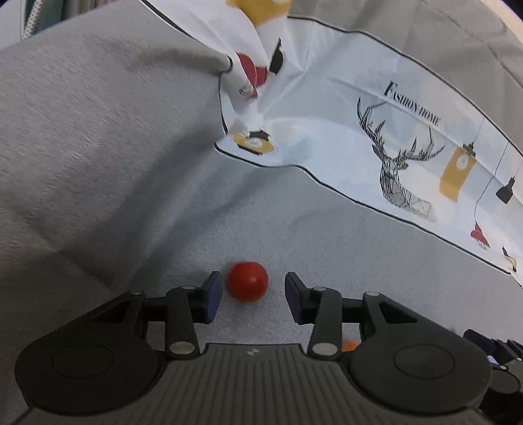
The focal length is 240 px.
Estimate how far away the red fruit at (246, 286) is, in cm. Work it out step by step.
True span ~ 3.2 cm
Edges: (246, 261), (246, 303)
Span in pixels = 303 - 261 = 42 px
Depth = focal length * true span / span in pixels = 240 * 3.2 / 42 = 18.3 cm
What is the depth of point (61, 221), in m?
0.071
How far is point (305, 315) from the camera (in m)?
0.096
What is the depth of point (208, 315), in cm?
9.8
